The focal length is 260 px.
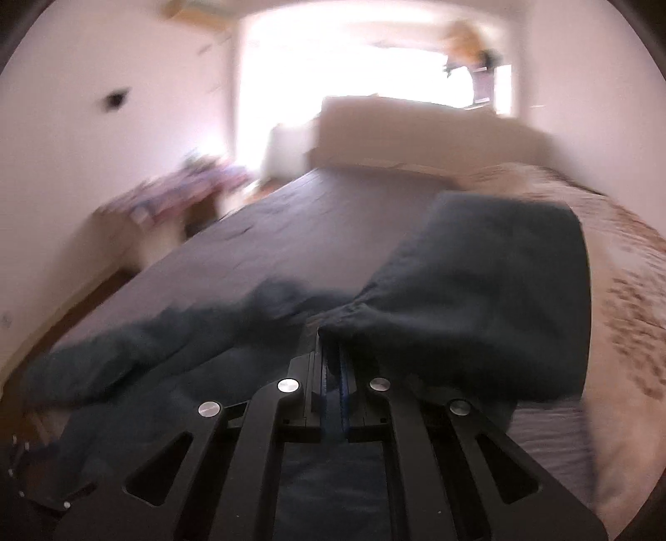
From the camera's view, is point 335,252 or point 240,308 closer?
point 240,308

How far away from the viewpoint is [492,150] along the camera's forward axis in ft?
4.611

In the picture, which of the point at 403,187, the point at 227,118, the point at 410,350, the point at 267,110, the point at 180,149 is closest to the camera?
the point at 410,350

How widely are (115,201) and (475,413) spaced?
6.755 ft

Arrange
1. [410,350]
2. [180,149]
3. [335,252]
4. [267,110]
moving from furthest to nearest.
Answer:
[267,110]
[180,149]
[335,252]
[410,350]

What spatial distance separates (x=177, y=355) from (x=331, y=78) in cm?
357.8

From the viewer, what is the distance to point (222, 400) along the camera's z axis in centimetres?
30.6

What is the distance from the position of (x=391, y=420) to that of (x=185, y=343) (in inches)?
16.45

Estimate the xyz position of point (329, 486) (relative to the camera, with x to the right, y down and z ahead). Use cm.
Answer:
(-0.1, 23.8, 21.5)

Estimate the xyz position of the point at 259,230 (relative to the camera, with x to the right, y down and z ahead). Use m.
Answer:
(-0.250, -0.153, 0.881)

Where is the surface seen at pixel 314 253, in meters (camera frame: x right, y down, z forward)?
(-0.045, -0.058, 0.733)

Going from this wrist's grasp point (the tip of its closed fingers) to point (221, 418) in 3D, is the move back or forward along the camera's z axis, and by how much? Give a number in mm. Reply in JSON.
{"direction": "back", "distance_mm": 69}

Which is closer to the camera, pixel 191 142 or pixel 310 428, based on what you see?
pixel 310 428

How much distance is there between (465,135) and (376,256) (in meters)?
1.410

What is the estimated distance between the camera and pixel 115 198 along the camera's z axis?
1285 mm

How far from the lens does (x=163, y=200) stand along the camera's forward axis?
4.163 ft

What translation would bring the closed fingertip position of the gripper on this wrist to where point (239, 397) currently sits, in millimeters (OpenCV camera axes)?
(-129, 138, 186)

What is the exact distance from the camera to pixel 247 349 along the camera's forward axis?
1.283 feet

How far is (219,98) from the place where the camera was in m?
2.052

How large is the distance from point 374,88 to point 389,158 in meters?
1.810

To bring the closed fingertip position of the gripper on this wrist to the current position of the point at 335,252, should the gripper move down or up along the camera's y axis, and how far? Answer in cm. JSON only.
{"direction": "up", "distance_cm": 9.5}

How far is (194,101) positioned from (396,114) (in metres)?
1.803

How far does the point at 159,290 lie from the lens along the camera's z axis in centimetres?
56.6

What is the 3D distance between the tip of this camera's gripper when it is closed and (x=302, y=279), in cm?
49.4

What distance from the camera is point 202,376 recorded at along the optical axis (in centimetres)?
33.4

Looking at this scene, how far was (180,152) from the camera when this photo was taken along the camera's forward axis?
1.807 meters
